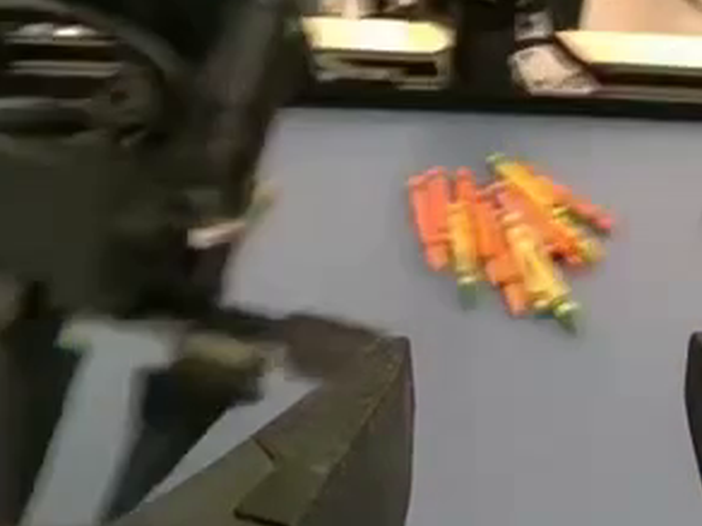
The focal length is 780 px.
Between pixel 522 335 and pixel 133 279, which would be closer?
pixel 133 279

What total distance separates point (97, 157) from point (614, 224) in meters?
0.356

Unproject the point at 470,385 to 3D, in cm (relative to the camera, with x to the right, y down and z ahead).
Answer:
(5.8, 5.9, 37.3)

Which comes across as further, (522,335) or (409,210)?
(409,210)

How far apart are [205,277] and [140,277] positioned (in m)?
0.029

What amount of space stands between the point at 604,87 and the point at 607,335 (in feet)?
0.947

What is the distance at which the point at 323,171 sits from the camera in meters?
0.528

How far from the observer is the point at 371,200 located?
1.637 feet

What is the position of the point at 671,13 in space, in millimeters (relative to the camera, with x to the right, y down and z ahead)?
(1391, -1090, 3215)

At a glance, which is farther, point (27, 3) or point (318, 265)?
point (318, 265)

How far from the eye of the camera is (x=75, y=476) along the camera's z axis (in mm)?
333

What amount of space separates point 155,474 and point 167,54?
0.131m

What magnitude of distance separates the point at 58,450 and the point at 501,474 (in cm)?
18.3

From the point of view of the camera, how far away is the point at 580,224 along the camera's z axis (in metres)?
0.484

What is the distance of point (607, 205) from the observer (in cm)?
50.4

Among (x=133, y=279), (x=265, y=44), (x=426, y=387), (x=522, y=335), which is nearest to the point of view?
(x=133, y=279)

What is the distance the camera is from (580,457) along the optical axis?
0.338 meters

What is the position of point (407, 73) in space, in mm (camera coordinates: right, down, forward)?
(46, -150, 615)

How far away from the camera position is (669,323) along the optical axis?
0.408 m

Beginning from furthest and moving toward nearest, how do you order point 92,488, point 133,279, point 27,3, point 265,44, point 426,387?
point 426,387, point 92,488, point 265,44, point 133,279, point 27,3

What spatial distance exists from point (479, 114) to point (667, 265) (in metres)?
0.212

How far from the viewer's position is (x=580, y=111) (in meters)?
0.603

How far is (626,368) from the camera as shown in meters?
0.382
